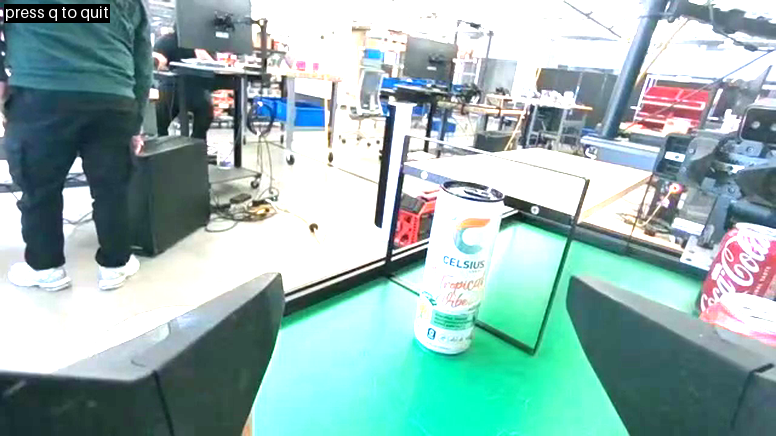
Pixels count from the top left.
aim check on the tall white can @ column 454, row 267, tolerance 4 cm No
